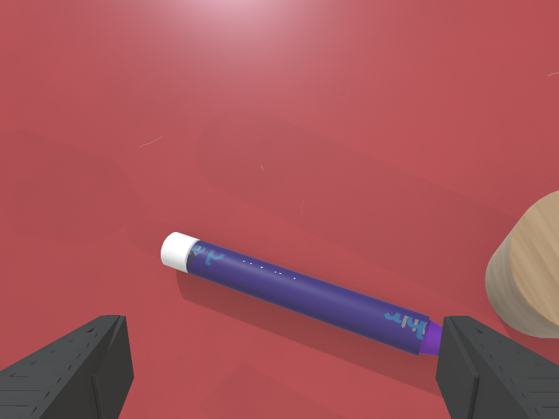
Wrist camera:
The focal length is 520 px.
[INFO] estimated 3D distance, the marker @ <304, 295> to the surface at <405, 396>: 5 centimetres
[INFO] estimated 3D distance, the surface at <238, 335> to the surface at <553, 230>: 12 centimetres
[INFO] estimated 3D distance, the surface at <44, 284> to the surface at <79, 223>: 3 centimetres
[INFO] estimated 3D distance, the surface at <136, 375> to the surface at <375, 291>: 10 centimetres
